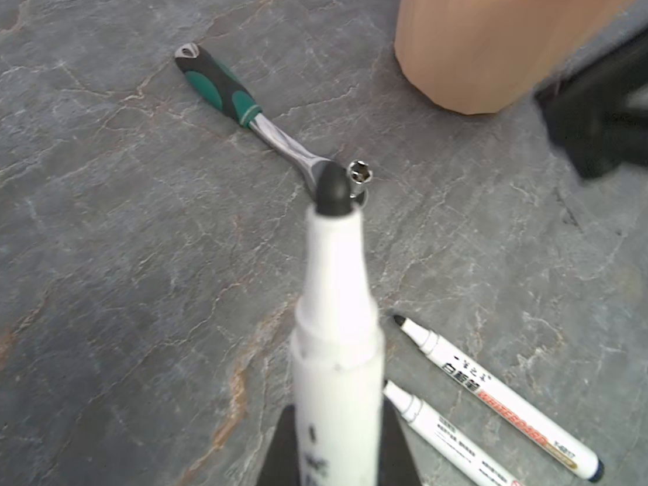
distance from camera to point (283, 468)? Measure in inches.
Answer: 2.6 in.
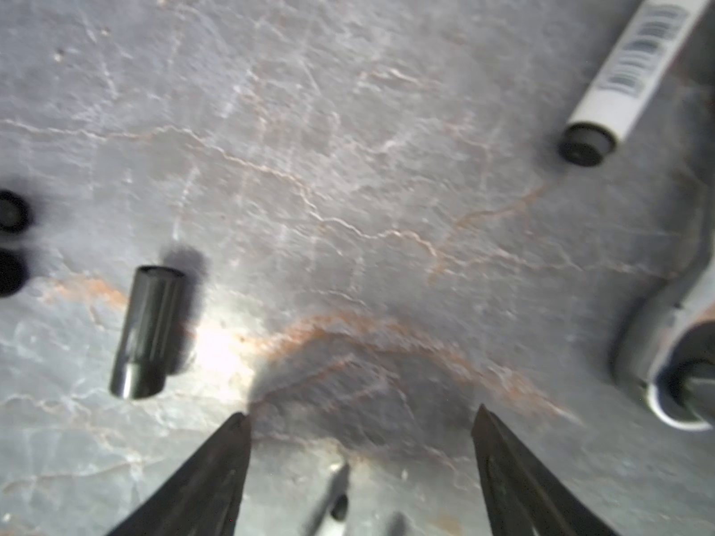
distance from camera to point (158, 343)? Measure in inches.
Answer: 3.5 in.
